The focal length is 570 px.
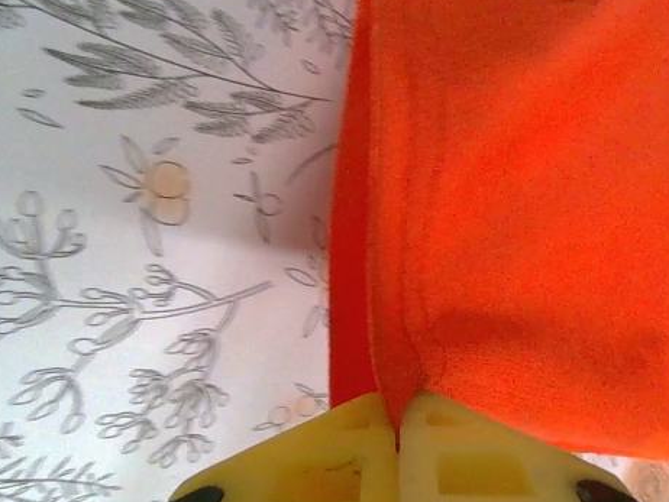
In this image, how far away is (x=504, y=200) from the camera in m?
0.19

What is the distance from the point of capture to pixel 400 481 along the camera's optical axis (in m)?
0.07

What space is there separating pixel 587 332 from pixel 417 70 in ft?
0.37

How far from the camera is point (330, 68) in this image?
17.4 centimetres

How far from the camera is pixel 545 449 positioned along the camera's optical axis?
7.0 cm

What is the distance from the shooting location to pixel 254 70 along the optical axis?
0.538 feet

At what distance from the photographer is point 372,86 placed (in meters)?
0.17

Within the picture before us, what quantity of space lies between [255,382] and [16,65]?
104mm

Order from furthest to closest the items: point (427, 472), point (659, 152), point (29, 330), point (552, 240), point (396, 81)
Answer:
point (659, 152) > point (552, 240) > point (396, 81) > point (29, 330) > point (427, 472)

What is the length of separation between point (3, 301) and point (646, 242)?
0.22m

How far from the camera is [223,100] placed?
6.35 inches

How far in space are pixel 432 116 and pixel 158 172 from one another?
0.08m

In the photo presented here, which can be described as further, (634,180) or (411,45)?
(634,180)

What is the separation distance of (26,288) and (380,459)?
4.36 inches

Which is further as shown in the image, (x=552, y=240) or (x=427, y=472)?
(x=552, y=240)

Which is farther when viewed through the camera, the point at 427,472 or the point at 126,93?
the point at 126,93

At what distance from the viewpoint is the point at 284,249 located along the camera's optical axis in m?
0.17

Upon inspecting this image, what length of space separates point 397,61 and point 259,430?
0.394ft

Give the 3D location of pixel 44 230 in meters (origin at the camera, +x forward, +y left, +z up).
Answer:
(0.146, 0.071, 0.005)

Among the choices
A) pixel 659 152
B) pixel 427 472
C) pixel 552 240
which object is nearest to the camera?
pixel 427 472

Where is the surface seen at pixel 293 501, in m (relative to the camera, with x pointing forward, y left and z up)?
(0.074, 0.005, -0.031)

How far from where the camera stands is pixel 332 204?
0.17 m

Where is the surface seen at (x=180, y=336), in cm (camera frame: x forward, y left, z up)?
(16.1, 4.2, -2.3)
